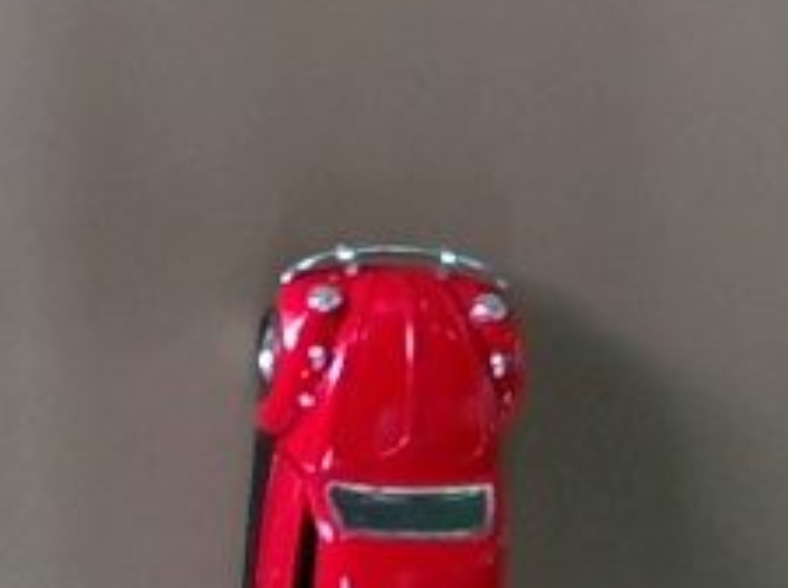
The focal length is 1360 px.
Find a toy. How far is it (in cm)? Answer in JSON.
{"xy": [394, 341], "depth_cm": 24.5}
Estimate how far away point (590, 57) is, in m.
0.268
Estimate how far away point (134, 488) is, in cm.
25.8
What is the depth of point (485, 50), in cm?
26.3
